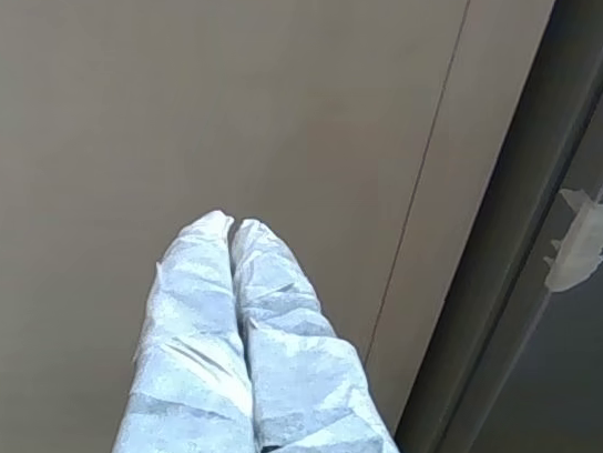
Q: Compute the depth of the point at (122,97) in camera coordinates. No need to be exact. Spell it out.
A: Fifty-five centimetres
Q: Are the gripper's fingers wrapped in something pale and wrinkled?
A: Yes, they are.
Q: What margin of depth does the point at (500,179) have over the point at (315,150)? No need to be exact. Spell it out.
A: Ten centimetres
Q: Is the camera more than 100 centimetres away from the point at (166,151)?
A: No
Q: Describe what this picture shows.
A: Two gripper fingers wrapped in pale, wrinkled tape point toward a plain brownish-grey flat surface with a thin dark line, beside a dark grey frame.
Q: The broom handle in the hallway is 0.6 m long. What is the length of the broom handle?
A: The broom handle is 0.6 m long.
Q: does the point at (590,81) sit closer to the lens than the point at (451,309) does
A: Yes
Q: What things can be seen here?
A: There are two wrapped gripper fingers, a flat brownish-grey panel, a dark grey frame and a piece of whitish tape-like material.
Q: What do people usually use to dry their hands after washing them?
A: A towel.
